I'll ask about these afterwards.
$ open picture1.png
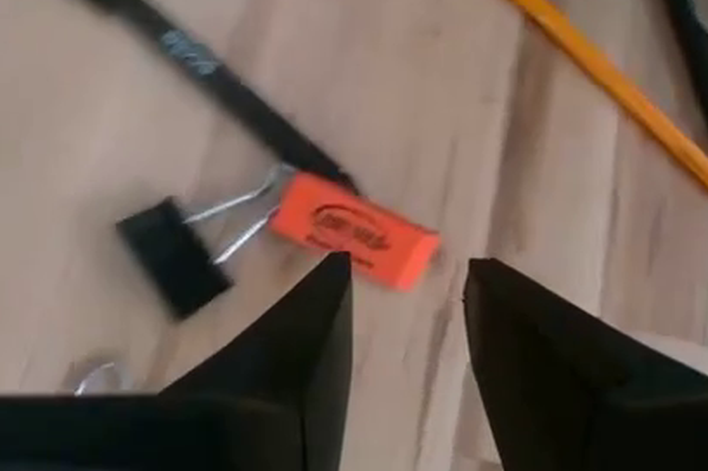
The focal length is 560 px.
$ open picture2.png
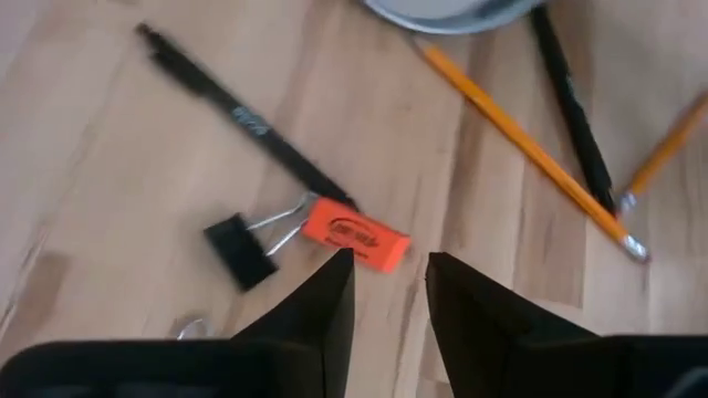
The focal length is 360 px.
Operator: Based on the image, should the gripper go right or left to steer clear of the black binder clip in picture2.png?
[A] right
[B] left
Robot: [A] right
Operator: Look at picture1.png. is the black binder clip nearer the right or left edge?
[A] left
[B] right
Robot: [A] left
